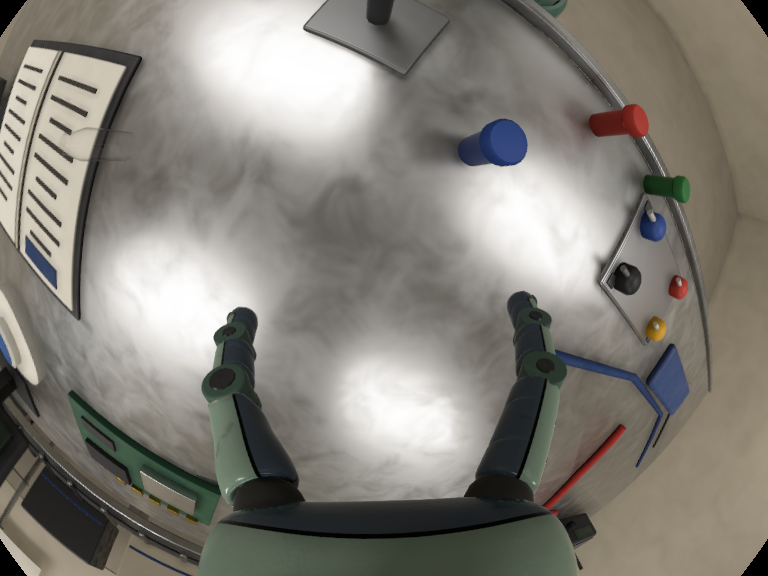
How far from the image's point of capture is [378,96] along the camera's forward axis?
0.597 ft

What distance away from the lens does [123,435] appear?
0.284 meters

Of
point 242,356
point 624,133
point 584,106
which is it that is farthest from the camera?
point 584,106

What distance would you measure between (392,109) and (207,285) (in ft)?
0.732

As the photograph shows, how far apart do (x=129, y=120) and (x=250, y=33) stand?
147 millimetres

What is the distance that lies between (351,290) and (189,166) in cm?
18.6

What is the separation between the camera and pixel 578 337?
284 mm

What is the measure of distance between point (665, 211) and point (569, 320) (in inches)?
9.37

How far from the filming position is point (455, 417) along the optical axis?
30.4 cm

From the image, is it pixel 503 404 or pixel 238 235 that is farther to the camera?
pixel 503 404

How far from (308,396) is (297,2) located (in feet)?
1.276

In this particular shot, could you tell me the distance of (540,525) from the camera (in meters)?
0.021

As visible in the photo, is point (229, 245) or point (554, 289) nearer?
point (229, 245)

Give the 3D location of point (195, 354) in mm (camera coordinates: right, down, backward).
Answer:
(-204, 72, -245)

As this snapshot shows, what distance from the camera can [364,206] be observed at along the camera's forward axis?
21.3cm

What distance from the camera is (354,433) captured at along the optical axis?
0.981 ft

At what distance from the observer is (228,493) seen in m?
0.033

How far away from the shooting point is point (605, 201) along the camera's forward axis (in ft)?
0.741

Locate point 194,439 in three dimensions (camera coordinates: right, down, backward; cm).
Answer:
(-27.6, 22.0, -29.3)

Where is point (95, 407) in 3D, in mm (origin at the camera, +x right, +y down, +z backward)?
(-526, 218, -269)

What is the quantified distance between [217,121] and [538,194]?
292 millimetres

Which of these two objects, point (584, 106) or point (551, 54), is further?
point (584, 106)

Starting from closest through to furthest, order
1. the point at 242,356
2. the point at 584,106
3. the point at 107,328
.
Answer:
the point at 242,356
the point at 584,106
the point at 107,328
